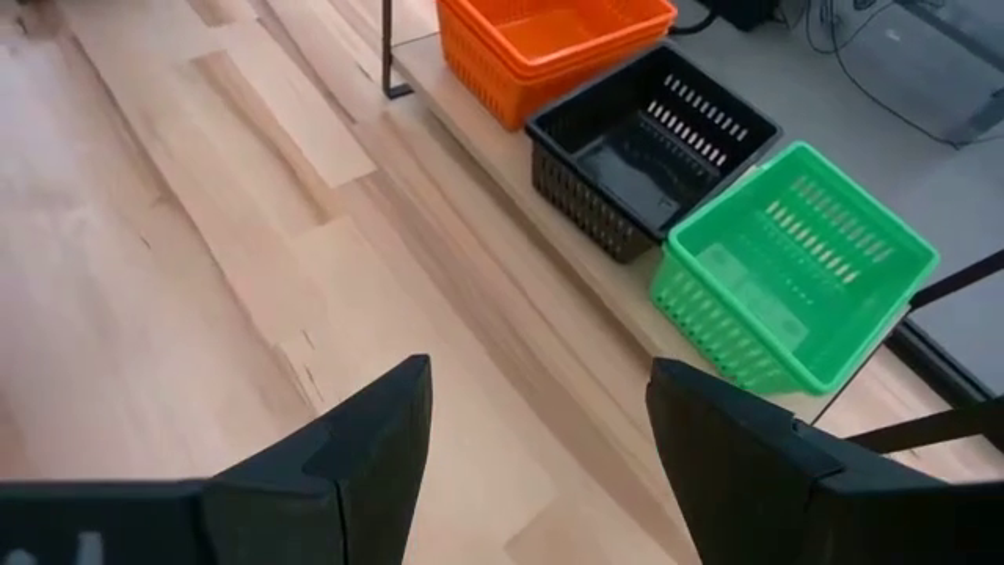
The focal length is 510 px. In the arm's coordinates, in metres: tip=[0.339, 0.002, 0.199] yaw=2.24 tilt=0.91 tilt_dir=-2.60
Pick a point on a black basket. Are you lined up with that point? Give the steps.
Black basket: pixel (650, 138)
Where the gripper would land if it went straight down: (459, 510)
Offset right in the picture ≈ 0.135 m
Offset up in the picture ≈ 0.268 m
Picture right, in the arm's axes = (cos(yaw), sin(yaw)) = (cos(2.24), sin(2.24)) = (-0.620, 0.784)
Picture up, in the arm's axes = (-sin(yaw), cos(yaw)) = (-0.784, -0.620)
Move = offset right × picture right + offset up × picture up = 0.135 × (-0.620, 0.784) + 0.268 × (-0.784, -0.620) = (-0.294, -0.060) m
Goal = tip + move = (0.339, 0.002) + (-0.294, -0.060) = (0.045, -0.058) m
Distance to move = √((-0.294)² + (-0.060)²) = 0.300 m
Lined up (within 0.02 m)? 0.300 ≥ 0.02, so no
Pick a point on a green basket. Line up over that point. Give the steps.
Green basket: pixel (796, 266)
Where the gripper would land if it went straight down: (459, 510)
Offset right in the picture ≈ 0.235 m
Offset up in the picture ≈ 0.163 m
Picture right, in the arm's axes = (cos(yaw), sin(yaw)) = (cos(2.24), sin(2.24)) = (-0.620, 0.784)
Picture up, in the arm's axes = (-sin(yaw), cos(yaw)) = (-0.784, -0.620)
Move = offset right × picture right + offset up × picture up = 0.235 × (-0.620, 0.784) + 0.163 × (-0.784, -0.620) = (-0.273, 0.083) m
Goal = tip + move = (0.339, 0.002) + (-0.273, 0.083) = (0.066, 0.085) m
Distance to move = √((-0.273)² + 0.083²) = 0.285 m
Lined up before the move (within 0.02 m)? 0.285 ≥ 0.02, so no
